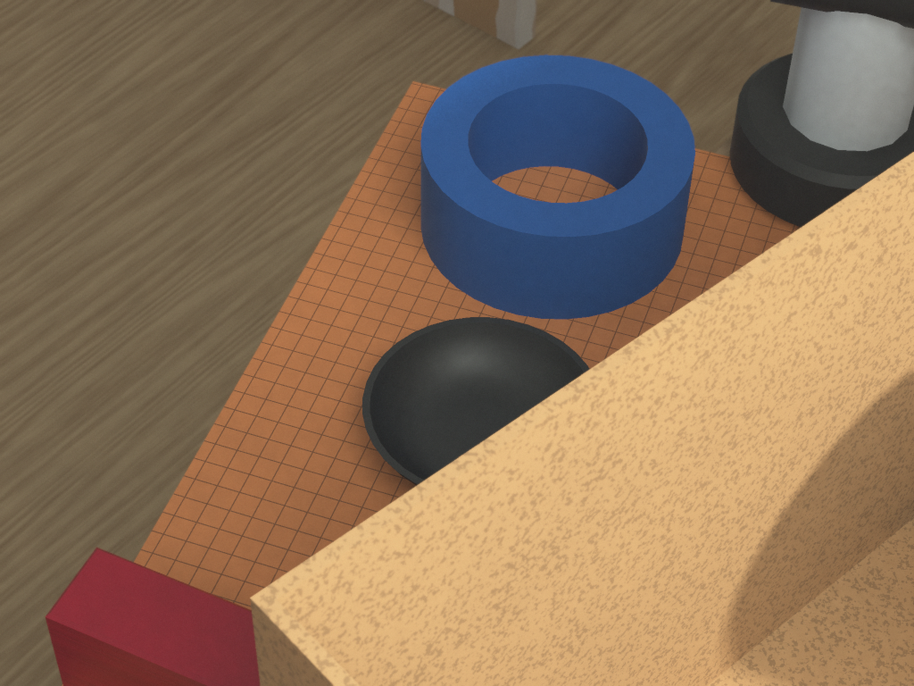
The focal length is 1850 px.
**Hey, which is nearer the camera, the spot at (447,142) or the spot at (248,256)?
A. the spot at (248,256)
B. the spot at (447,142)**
B.

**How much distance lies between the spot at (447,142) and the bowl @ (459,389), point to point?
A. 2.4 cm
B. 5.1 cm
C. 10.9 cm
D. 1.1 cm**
C.

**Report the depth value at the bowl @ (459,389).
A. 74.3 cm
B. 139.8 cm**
A.

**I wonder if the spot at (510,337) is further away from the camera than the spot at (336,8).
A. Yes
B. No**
B.

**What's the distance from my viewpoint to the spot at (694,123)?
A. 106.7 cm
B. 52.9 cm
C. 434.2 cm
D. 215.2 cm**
D.

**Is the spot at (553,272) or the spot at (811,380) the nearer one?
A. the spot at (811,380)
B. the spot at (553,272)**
A.

